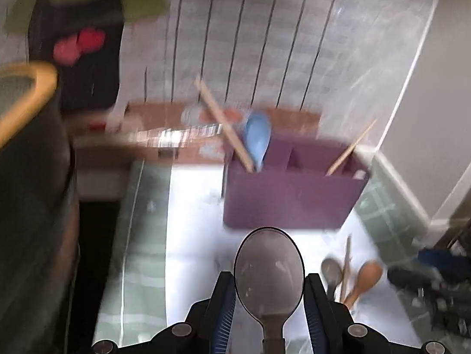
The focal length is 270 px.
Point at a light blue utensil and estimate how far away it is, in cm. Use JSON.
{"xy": [258, 126], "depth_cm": 31.9}
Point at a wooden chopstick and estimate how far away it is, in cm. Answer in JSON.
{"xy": [337, 163], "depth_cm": 37.0}
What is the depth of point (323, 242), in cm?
36.9
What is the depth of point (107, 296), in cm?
23.4
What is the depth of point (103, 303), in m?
0.23
